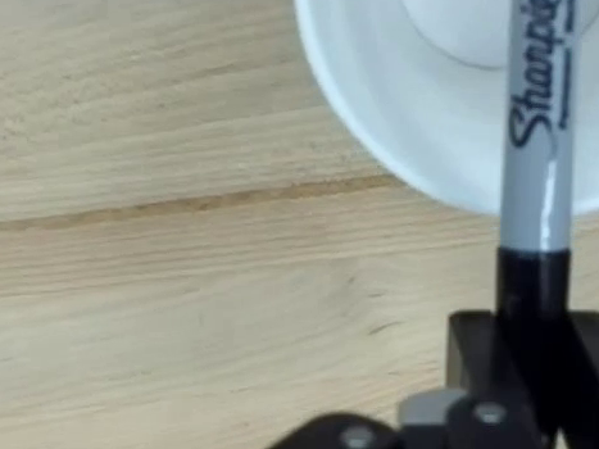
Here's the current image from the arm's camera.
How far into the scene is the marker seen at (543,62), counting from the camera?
6.1 inches

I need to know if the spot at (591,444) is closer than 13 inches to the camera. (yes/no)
yes

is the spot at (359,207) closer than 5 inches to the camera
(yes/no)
no

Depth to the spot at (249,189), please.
11.7 inches

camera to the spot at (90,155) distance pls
11.9 inches

